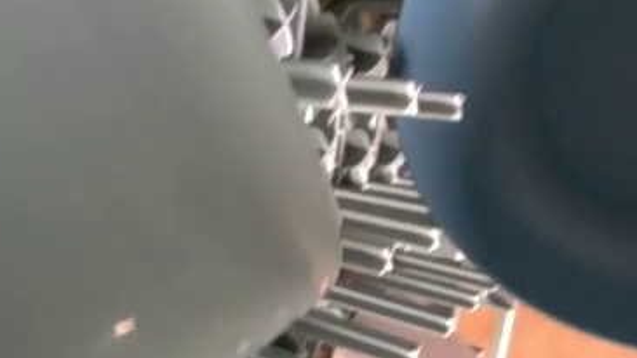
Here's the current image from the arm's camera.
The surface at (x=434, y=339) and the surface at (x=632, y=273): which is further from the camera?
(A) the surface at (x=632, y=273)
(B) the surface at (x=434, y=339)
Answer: B
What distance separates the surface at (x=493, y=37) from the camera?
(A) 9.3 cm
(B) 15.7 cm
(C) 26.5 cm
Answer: C
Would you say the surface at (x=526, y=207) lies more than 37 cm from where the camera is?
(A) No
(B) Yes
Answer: A
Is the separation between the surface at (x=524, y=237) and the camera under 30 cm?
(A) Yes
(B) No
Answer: A
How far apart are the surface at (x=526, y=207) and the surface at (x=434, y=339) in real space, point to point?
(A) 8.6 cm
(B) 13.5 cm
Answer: B
